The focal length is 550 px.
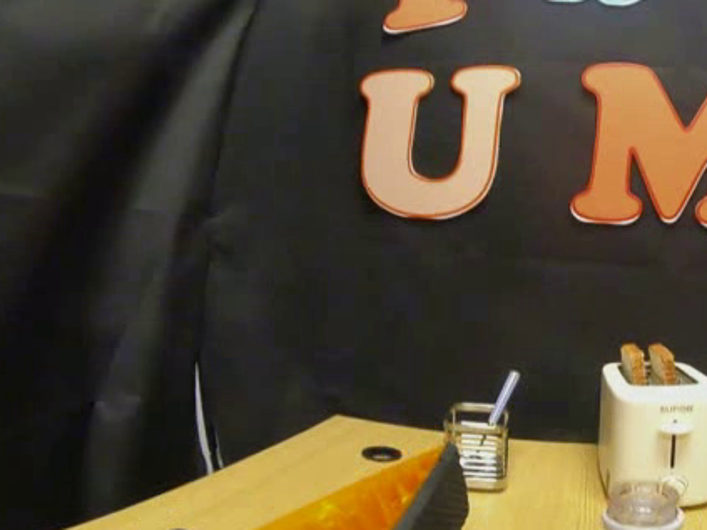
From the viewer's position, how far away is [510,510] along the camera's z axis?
51.7 centimetres

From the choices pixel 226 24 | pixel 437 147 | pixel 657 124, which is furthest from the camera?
pixel 226 24

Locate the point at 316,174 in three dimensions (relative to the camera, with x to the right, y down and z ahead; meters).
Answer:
(-0.076, -0.188, 1.035)

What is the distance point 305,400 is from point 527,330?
449mm

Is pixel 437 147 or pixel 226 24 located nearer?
pixel 437 147

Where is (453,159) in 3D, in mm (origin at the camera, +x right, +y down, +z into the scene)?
(166, -204, 907)

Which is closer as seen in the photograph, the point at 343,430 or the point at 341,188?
the point at 343,430

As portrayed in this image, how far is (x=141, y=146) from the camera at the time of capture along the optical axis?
0.95 metres

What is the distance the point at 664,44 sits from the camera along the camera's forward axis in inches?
29.82

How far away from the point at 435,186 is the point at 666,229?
1.289 feet

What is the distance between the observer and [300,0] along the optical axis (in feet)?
3.56

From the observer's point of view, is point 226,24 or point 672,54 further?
point 226,24

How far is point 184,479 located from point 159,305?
0.37m

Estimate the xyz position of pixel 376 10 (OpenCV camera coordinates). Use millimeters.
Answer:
(3, -589, 1039)

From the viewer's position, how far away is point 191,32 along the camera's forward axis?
1.00m

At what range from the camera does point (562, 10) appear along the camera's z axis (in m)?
0.85

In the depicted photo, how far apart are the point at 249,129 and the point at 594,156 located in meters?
0.66

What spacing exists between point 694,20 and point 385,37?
1.971ft

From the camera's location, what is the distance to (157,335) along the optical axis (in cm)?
94.8

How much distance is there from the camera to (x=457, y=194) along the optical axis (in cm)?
89.6

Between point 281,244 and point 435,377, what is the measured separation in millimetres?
389

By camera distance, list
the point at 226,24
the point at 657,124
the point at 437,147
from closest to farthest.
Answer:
1. the point at 657,124
2. the point at 437,147
3. the point at 226,24

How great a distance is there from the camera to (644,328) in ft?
2.45
